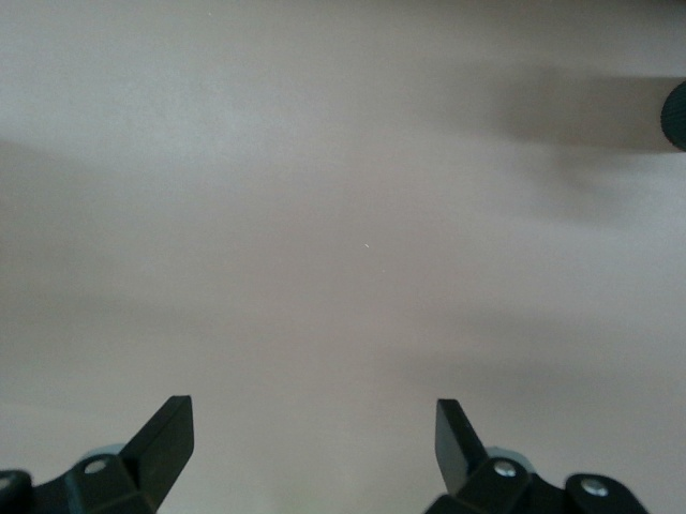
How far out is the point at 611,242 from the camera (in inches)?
22.55

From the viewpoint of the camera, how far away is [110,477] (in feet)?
0.35

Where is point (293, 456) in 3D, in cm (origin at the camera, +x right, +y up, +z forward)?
(-8.2, -31.0, 64.5)

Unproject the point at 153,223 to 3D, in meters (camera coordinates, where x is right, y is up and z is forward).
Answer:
(-0.278, 0.051, 0.598)

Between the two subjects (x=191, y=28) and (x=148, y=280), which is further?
(x=148, y=280)

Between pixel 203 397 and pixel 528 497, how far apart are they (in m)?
0.62

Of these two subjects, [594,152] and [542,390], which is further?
[542,390]

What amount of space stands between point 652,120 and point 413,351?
1.475ft

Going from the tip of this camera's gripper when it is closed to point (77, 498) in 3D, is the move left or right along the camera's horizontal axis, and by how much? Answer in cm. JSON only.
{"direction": "left", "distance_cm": 5.3}

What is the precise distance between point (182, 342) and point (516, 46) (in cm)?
62.6

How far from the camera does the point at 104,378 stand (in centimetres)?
63.9

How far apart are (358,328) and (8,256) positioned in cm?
53.5

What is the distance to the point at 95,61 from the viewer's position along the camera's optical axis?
56.7 cm

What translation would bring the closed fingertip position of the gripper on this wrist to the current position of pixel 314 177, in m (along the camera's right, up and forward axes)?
(-0.033, 0.173, 0.414)

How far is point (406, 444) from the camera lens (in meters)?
0.63

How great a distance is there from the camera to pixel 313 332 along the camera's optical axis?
61.2cm

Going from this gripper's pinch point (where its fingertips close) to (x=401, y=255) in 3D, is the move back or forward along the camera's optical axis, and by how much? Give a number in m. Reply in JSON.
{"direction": "forward", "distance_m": 0.425}

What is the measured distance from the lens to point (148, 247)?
0.60 metres

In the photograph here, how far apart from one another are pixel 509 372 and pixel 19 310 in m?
0.74

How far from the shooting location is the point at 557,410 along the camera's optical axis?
614 millimetres

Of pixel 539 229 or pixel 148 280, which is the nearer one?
pixel 539 229

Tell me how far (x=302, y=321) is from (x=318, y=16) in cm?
42.0

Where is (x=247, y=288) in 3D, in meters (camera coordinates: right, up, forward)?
(-0.144, -0.044, 0.607)

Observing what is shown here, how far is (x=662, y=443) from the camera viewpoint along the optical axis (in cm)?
61.4

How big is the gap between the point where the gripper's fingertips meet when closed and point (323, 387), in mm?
481
